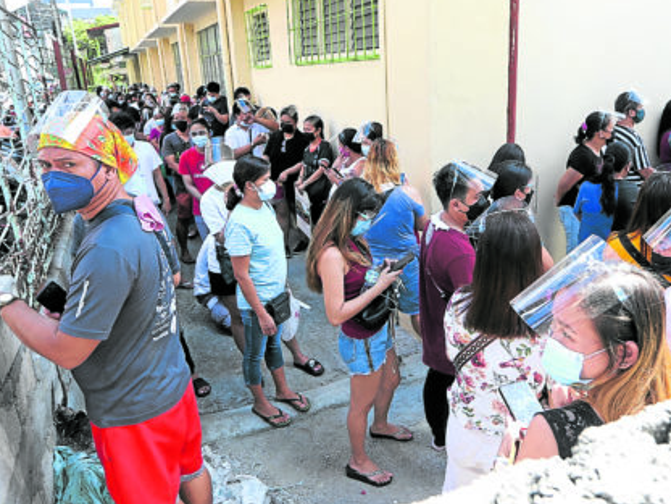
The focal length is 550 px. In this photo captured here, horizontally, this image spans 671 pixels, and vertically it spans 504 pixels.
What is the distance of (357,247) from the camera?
3.18 meters

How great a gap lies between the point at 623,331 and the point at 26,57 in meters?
6.96

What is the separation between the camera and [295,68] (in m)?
8.25

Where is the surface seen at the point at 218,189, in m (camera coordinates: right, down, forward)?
(-0.96, -0.51, 4.55)

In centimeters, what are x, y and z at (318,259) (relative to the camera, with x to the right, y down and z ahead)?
(-9, 4, 307)

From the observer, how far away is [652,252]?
2.66 meters

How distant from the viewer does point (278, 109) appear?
9.36 meters

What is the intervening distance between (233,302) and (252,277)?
778mm

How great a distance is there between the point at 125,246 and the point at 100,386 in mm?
563

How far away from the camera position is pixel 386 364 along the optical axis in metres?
3.37

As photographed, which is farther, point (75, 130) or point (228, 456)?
point (228, 456)

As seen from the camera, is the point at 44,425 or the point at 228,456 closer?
the point at 44,425

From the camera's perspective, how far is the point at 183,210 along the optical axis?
281 inches

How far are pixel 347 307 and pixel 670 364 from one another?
63.7 inches

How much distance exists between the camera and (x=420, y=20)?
179 inches

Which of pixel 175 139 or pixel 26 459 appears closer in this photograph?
pixel 26 459

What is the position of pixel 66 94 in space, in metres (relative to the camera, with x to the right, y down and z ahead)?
(-1.09, -0.64, 2.27)

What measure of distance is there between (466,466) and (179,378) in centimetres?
131

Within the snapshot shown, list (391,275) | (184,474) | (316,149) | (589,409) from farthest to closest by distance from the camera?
(316,149)
(391,275)
(184,474)
(589,409)

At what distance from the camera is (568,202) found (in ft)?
17.0

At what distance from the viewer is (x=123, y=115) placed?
6.63m

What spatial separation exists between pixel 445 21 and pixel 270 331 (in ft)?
9.44

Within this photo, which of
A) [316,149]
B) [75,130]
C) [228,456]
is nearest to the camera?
[75,130]
